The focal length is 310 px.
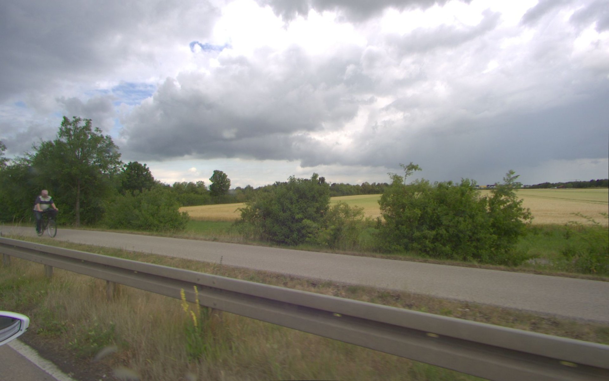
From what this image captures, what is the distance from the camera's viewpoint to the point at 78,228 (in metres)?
16.0

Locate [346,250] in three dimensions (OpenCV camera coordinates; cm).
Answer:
(128, 158, 952)

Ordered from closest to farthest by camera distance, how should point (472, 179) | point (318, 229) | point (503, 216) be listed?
1. point (503, 216)
2. point (472, 179)
3. point (318, 229)

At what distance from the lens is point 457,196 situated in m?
8.50

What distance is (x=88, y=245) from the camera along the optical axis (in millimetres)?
9798

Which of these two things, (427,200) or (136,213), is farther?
(136,213)

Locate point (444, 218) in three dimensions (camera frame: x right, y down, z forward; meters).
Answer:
(3.65, 0.56, 8.10)

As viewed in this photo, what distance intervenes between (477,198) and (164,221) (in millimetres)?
13015

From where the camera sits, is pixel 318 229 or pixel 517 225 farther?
pixel 318 229

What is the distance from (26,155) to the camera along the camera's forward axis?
18491 millimetres

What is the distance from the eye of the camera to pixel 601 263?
6.78 meters

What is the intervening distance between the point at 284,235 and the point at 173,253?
357cm

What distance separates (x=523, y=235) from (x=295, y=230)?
6.35 metres

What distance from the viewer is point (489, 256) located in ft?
25.3

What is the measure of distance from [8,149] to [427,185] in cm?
3280

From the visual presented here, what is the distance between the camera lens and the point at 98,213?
1933cm

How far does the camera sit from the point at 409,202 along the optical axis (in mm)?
9030

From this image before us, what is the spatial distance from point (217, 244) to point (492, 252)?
800 cm

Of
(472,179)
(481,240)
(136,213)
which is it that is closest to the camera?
(481,240)

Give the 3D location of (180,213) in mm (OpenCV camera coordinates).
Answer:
(-6011, 789, 14997)

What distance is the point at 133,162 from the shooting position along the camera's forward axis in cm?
5937

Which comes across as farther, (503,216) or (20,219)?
(20,219)

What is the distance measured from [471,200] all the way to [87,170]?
18.6m
